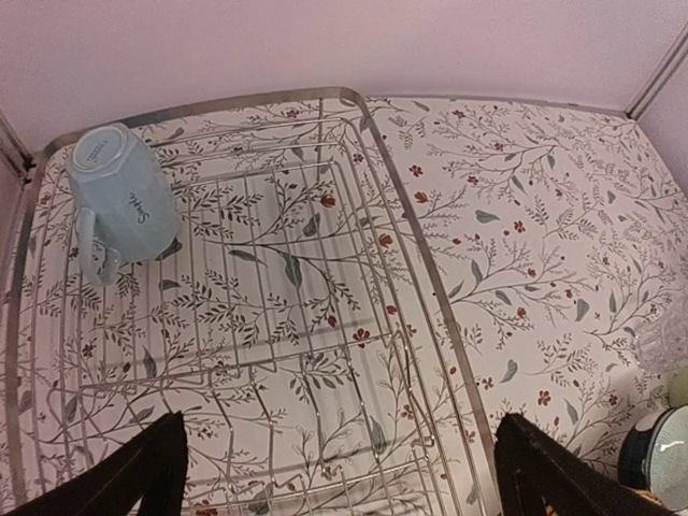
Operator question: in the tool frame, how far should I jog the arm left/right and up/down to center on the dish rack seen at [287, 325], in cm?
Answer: 5 left; 11 down
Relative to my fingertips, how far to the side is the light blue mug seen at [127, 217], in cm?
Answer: 17 left
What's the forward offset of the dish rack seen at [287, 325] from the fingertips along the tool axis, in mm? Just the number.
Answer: 201
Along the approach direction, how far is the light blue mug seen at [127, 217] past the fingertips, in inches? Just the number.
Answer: 7
